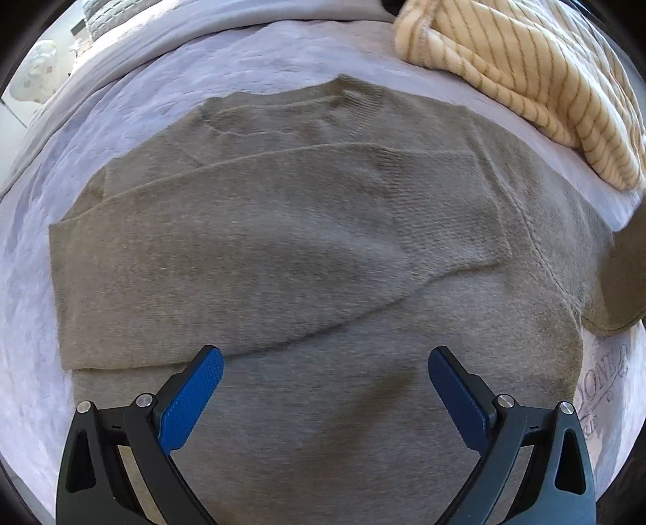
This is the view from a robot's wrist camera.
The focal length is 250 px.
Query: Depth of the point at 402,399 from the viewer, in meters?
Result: 0.121 meters from the camera.
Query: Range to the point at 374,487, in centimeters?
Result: 10.5 centimeters or so.
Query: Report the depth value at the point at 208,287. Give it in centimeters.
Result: The depth is 13.8 centimeters.
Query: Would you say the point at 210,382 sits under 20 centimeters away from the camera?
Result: yes
